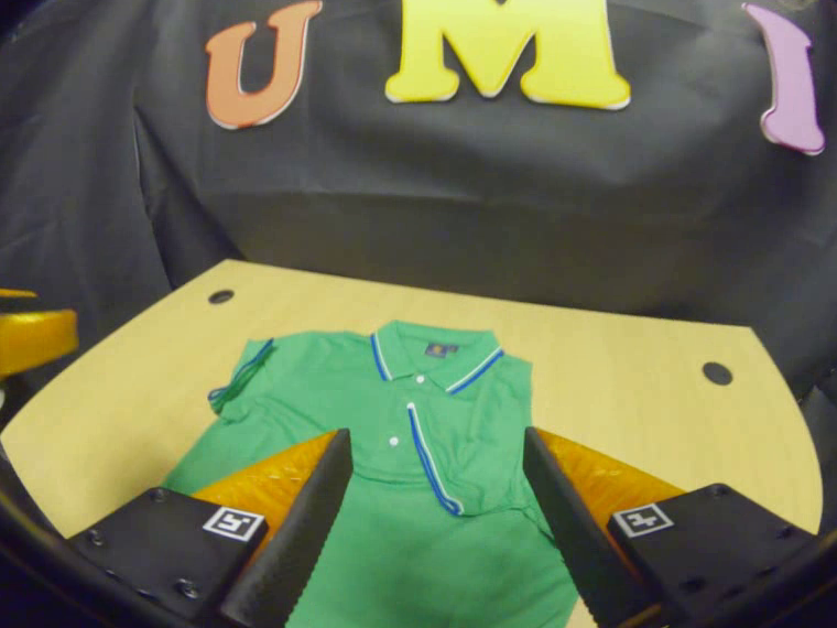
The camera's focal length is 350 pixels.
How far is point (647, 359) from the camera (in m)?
0.432
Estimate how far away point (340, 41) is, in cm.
42.8
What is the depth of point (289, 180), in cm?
57.6
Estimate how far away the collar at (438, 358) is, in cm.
46.1
